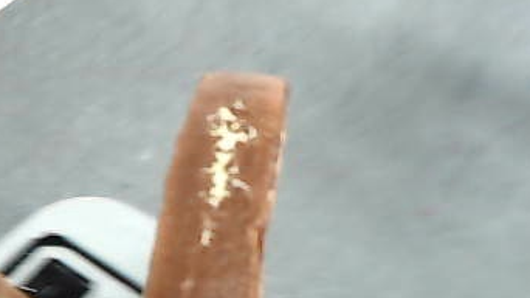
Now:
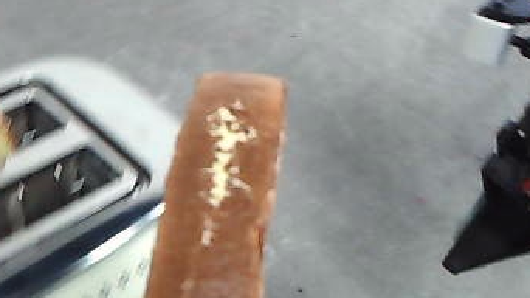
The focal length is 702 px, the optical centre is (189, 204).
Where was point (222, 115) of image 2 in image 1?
moved
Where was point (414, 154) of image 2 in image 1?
[409, 163]
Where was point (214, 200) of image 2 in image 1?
moved
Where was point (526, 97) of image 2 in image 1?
[503, 73]
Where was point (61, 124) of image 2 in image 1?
[84, 284]
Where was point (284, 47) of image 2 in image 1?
[253, 67]
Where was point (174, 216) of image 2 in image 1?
moved
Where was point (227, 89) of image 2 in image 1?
moved
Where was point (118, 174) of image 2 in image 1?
out of view
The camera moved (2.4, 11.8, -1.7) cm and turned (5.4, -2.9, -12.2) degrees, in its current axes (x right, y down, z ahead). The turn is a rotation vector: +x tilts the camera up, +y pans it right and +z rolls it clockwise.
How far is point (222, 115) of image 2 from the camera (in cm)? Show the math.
Same point in image 1: it moved, so can't triangulate
Depth ≈ 10.9 cm
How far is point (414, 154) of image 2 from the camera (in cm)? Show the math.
Same point in image 1: (409, 163)
Lens distortion: small
Corrected for the turn = (409, 163) rotated by (-5.4, 2.9, 12.2) degrees = (446, 281)
Shift in y = 281 - 154 = 127 px
Pixels from centre = 281 - 204 = 77 px
Depth = (focal length × move down - pixels from centre × move ahead) / shift = (702 × 11.8 - 77 × (-1.7)) / 127 = (8283.6 - (-130.9)) / 127 = 8414.5 / 127 = 66.3 cm
